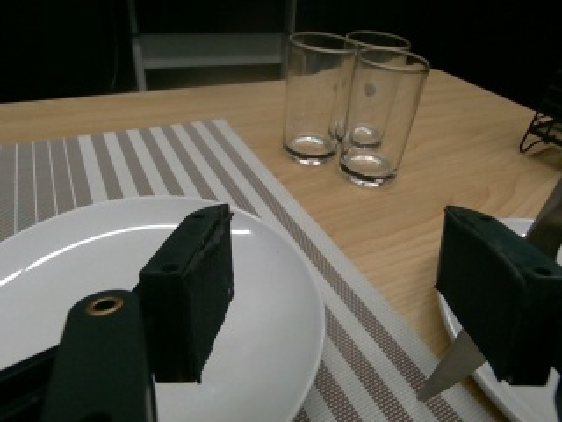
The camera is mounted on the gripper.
(1) Compute the norm of the vector from point <27, 210> to point <492, 241>. In m, please. A rough figure will do.
Solution: 0.32 m
(2) Which is the closer of the two, point <44, 189> or point <120, 106>?
Solution: point <44, 189>
(3) So how far away from us is point <492, 241> in this picture, in m? A rough figure will do.
Solution: 0.08 m
(4) How far off is point <494, 354> from whoever took this picture, in m? A rough figure will do.
Solution: 0.07 m
(5) Find the distance between point <427, 69> and point <225, 76>. In m, please. A rough figure will do.
Solution: 1.92 m
(6) Looking at this photo, what's the depth of point <225, 76>, in m? A rough figure will do.
Solution: 2.07 m
(7) How far does point <27, 210> lie from the point of view of this shot, in m? A rough figure will do.
Solution: 0.29 m
